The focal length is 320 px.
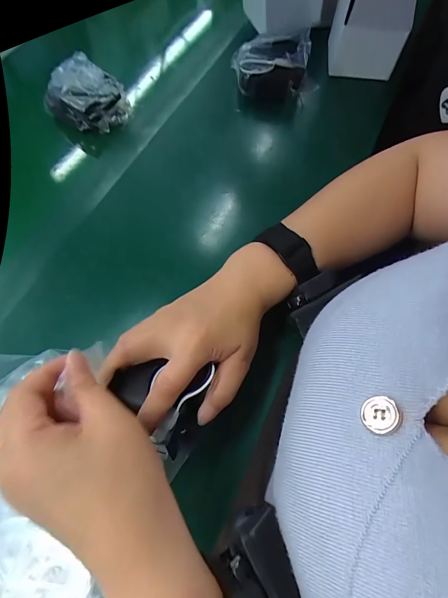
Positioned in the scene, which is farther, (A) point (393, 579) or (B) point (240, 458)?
(B) point (240, 458)

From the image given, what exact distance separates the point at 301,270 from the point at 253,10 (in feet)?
1.485

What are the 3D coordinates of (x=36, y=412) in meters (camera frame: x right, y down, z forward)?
(-0.097, 0.058, 0.167)

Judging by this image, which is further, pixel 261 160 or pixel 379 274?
pixel 261 160

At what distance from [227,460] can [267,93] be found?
1.512ft

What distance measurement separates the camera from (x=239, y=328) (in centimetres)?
24.3

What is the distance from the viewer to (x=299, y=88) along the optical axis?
1.424ft

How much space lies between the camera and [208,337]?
22.8 centimetres

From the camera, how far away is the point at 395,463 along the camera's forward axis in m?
0.139

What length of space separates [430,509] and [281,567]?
0.087 m

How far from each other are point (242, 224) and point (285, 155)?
30.0 cm

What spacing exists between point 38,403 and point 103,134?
38.1 cm

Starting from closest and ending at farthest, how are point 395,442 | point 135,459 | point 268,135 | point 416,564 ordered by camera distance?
1. point 416,564
2. point 395,442
3. point 135,459
4. point 268,135

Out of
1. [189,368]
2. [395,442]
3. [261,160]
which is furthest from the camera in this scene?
[261,160]

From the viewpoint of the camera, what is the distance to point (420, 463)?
0.441ft

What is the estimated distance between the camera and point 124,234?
964 millimetres

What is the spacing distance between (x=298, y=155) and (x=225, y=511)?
26.07 inches

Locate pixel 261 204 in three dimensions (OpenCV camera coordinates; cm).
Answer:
(10.5, -26.0, 89.4)

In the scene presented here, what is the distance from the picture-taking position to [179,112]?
59.2 centimetres

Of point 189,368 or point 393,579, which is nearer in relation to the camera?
point 393,579

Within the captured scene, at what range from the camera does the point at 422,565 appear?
0.387ft

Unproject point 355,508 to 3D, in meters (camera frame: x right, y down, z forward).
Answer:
(0.056, 0.090, 0.139)

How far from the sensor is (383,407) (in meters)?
0.152
